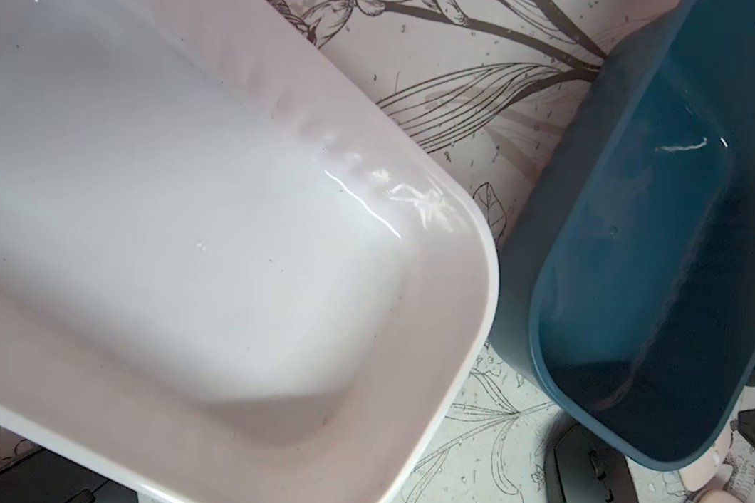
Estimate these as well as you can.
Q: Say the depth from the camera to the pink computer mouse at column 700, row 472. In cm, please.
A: about 37.2 cm
